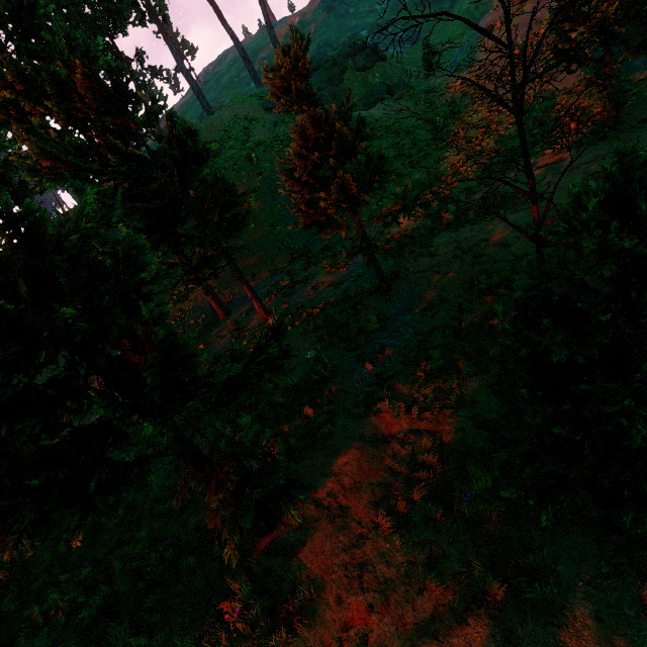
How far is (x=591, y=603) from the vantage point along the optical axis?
3006 millimetres

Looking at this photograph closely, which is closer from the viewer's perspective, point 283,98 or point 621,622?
point 621,622

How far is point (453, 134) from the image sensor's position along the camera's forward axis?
53.2 ft

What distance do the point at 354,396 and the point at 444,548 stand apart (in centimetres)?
290

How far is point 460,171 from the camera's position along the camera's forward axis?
567 inches

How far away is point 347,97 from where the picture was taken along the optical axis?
6.88 meters

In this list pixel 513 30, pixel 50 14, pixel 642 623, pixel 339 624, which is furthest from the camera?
pixel 513 30

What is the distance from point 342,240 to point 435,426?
40.5ft

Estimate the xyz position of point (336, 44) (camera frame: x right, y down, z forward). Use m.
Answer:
(1.71, -37.72, 43.81)

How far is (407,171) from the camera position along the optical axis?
1566cm

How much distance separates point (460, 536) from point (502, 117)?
59.0ft

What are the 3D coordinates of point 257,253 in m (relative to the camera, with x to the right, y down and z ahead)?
(-3.69, -3.91, 18.02)

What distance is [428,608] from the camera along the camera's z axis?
11.4 ft

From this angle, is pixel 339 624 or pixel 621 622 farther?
pixel 339 624

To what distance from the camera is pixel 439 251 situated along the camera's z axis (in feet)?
32.8

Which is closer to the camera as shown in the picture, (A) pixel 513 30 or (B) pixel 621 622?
(B) pixel 621 622

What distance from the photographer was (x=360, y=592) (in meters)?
3.82

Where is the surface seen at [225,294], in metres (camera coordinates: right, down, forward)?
(-5.03, -1.48, 16.67)

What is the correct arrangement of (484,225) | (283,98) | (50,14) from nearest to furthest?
1. (283,98)
2. (484,225)
3. (50,14)

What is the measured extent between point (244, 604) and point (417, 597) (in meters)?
2.13

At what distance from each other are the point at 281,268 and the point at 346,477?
13309mm

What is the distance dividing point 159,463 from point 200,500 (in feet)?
5.84

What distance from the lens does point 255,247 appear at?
59.2 feet
